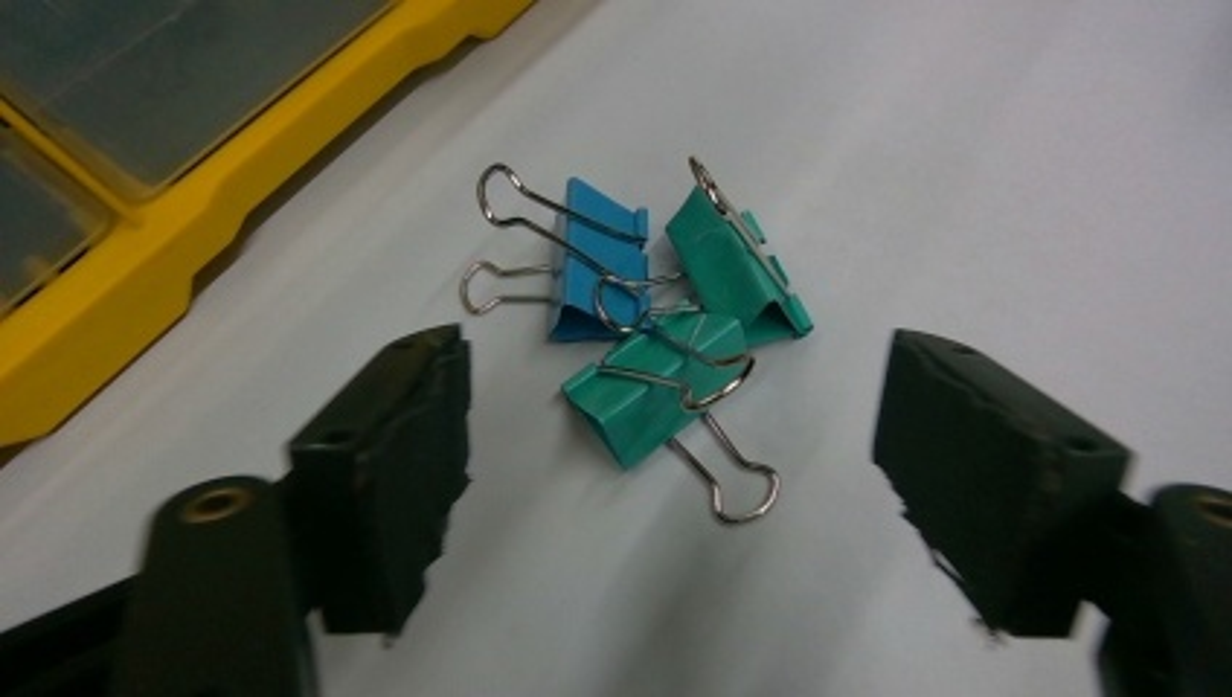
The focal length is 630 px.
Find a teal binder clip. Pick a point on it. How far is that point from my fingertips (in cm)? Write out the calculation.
Where the fingertips would meet: at (669, 391), depth ≈ 11.4 cm
Teal binder clip: at (736, 277), depth ≈ 15.6 cm
Forward = object depth − fingertip depth = 15.6 − 11.4 = 4.2 cm
Right of the fingertips ≈ 2.0 cm
Down from the fingertips ≈ -2.5 cm
Total distance = √(forward² + right² + down²) = √(4.2² + 2.0² + (-2.5)²) = 5.3 cm
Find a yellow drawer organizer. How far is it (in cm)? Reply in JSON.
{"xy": [178, 100], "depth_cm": 17.1}
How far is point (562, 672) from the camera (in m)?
0.140
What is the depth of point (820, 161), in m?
0.199
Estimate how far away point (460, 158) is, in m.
0.210
